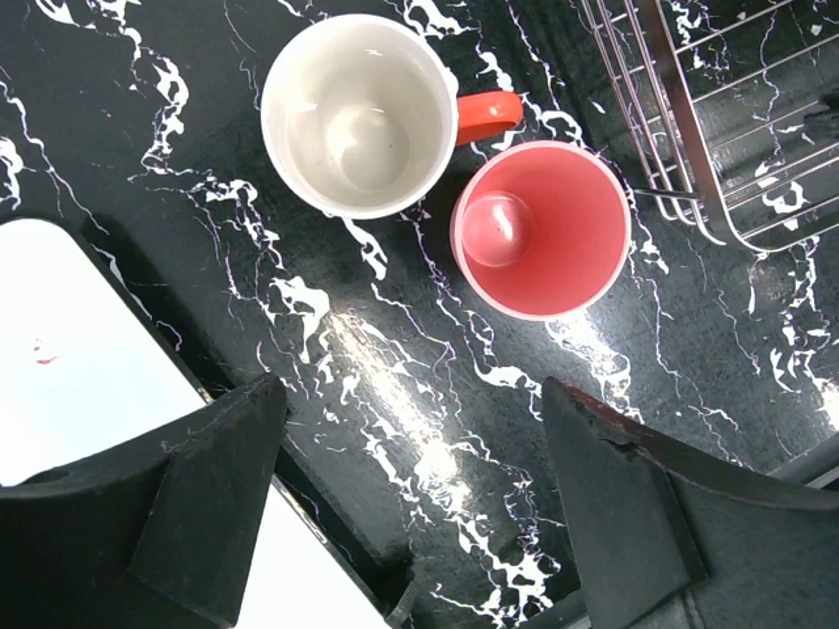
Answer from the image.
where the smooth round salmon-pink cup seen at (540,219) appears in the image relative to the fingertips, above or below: above
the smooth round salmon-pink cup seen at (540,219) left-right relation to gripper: right
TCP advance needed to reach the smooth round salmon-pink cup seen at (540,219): 16.6 cm
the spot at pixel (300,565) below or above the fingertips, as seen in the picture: below
